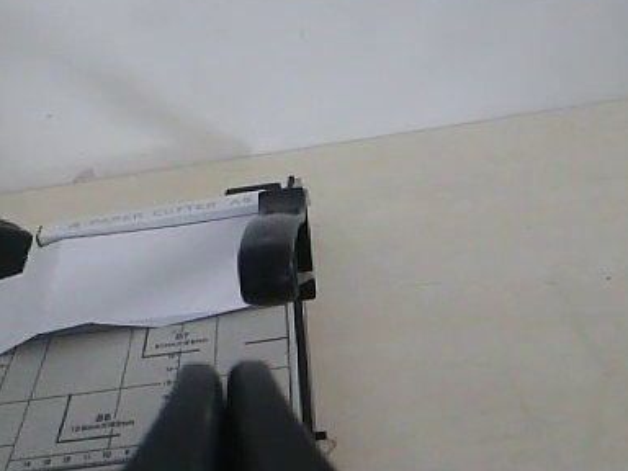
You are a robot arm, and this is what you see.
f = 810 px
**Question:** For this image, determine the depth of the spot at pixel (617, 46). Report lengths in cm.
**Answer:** 66.2 centimeters

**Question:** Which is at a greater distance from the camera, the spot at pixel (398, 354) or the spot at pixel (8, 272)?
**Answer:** The spot at pixel (398, 354)

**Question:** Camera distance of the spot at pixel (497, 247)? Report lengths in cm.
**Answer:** 55.2 centimeters

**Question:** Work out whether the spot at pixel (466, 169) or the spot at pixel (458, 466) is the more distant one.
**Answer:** The spot at pixel (466, 169)

